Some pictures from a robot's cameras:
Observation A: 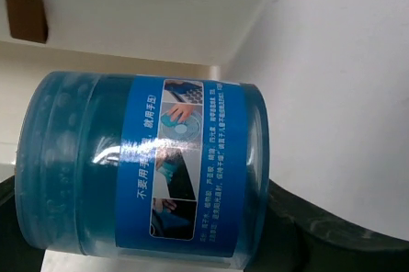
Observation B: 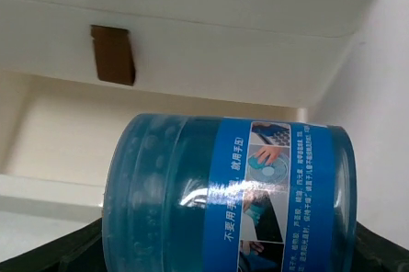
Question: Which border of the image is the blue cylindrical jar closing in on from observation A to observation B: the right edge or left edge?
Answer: Right edge.

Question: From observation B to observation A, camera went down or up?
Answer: Down.

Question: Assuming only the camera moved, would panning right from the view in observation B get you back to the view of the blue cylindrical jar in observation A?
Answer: Yes.

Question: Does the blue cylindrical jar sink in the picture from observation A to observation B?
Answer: Yes.

